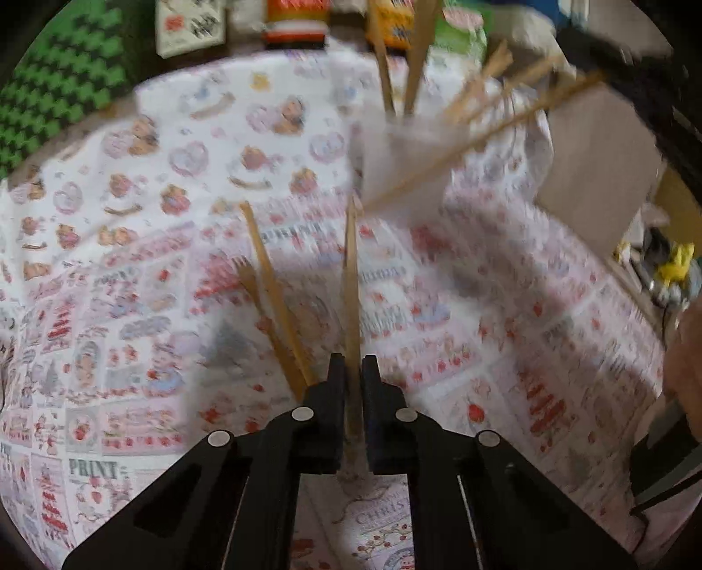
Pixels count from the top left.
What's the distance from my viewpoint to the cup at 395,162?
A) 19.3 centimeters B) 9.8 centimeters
A
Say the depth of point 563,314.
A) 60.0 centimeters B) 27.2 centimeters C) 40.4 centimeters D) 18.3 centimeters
D
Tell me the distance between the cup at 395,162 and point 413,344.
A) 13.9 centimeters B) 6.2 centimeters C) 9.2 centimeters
A
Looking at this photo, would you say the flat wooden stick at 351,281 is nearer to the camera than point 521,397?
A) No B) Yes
A
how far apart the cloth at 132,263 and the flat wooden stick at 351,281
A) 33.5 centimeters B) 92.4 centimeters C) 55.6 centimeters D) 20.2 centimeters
D
